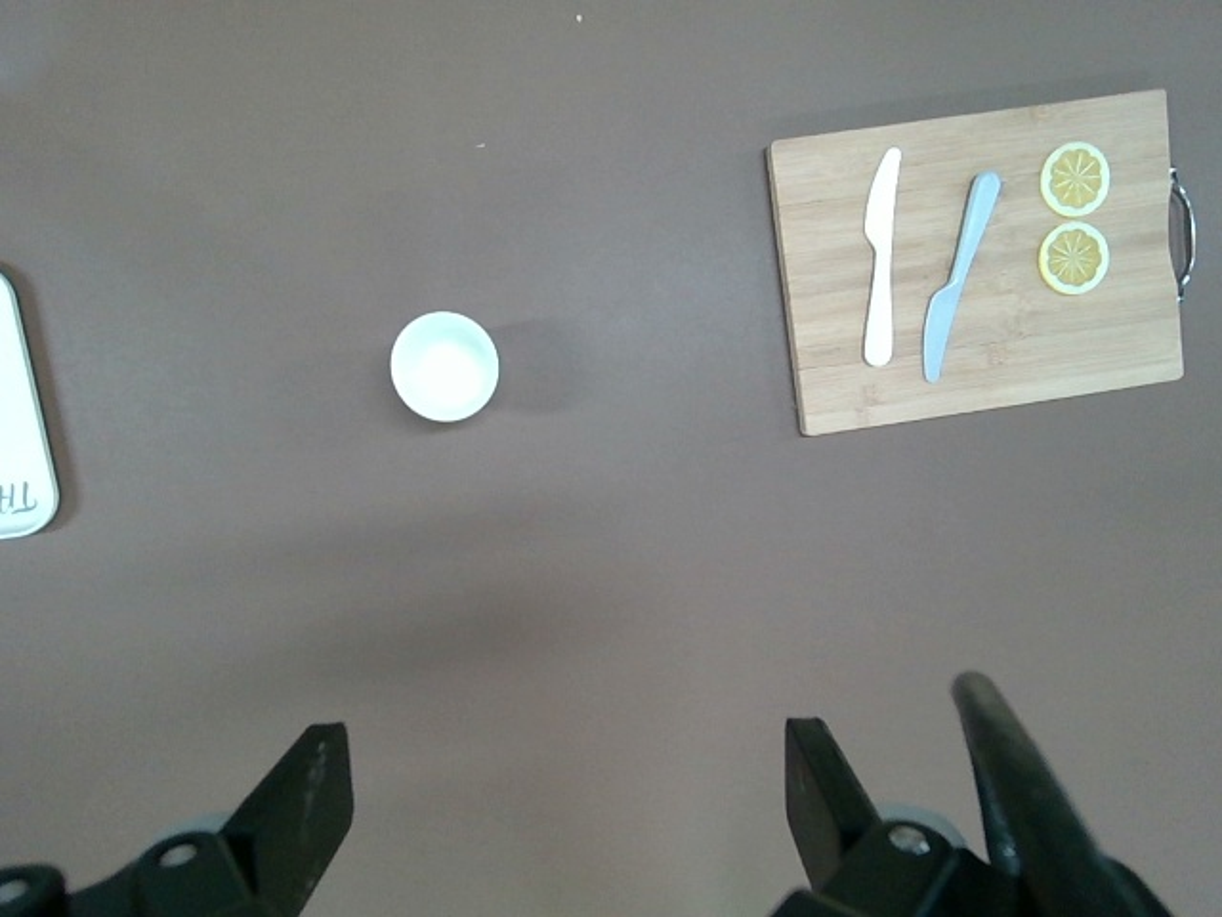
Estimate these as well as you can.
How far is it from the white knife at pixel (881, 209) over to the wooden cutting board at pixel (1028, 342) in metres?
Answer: around 0.166 m
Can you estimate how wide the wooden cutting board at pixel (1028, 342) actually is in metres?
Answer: around 0.322 m
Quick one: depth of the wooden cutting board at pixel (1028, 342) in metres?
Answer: around 0.607 m
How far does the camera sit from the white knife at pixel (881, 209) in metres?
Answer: around 0.588 m
